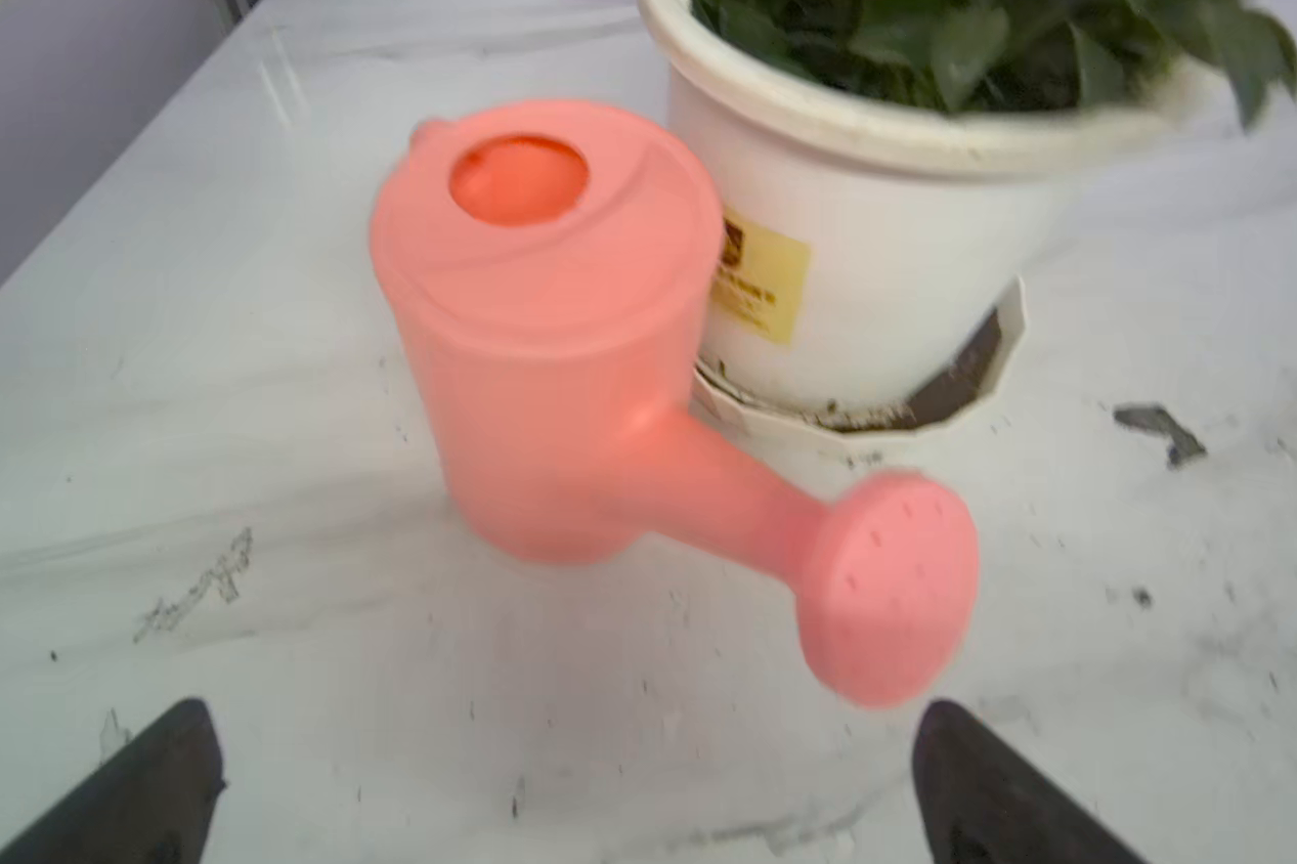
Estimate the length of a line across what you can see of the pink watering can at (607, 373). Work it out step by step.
Physical span ≈ 17.6 cm
Endpoints: (418, 128), (865, 707)
Apparent span = √((865 - 418)² + (707 - 128)²) = 731 px
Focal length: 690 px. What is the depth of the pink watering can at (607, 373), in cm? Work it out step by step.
Depth = focal length · physical span / apparent span = 690 · 17.6 / 731 = 16.6 cm
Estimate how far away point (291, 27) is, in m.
0.474
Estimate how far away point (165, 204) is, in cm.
37.7
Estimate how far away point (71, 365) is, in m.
0.312
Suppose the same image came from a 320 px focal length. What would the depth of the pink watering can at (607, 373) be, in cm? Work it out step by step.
Depth = focal length · physical span / apparent span = 320 · 17.6 / 731 = 7.7 cm
